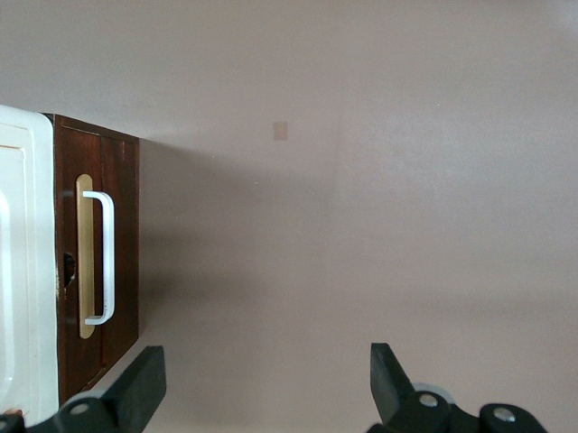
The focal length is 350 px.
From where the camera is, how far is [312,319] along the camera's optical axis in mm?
607

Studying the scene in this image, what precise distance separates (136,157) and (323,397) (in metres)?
0.524

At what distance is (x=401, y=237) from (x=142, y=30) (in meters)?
0.535

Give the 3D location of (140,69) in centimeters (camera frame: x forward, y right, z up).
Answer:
(55.6, -24.1, 24.2)

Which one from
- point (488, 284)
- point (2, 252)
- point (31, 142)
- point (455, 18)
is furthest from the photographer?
point (488, 284)

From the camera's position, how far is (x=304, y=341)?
24.09 inches

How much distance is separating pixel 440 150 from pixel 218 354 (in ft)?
1.686

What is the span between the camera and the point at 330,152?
0.572 meters

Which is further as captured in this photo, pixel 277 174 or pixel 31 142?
pixel 277 174

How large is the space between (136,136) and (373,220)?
413mm

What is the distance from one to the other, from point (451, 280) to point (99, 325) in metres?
0.552

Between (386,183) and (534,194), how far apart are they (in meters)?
0.247

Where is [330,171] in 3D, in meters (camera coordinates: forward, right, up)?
(0.576, 0.065, 0.082)

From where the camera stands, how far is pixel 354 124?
0.566 meters

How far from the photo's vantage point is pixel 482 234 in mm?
588

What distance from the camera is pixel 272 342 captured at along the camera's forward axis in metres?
0.612

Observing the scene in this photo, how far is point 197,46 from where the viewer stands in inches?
21.71

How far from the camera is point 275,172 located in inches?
22.69

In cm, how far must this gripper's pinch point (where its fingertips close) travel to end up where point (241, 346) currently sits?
48.6

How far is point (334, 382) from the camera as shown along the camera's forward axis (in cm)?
62.1

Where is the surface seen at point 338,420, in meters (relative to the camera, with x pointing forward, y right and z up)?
(0.630, 0.084, -0.361)

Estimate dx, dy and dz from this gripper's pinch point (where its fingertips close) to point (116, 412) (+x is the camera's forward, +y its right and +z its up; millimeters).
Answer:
(-55, -43, -7)

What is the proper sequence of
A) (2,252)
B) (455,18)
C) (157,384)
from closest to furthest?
1. (157,384)
2. (2,252)
3. (455,18)

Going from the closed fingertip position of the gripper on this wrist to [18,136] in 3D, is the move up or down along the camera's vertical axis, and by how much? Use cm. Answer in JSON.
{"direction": "up", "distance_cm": 13.2}

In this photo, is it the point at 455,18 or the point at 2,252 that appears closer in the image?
the point at 2,252

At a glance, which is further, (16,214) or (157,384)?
(16,214)

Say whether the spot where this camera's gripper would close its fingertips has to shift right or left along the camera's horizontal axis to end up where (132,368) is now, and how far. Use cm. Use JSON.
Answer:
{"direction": "left", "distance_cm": 4.6}
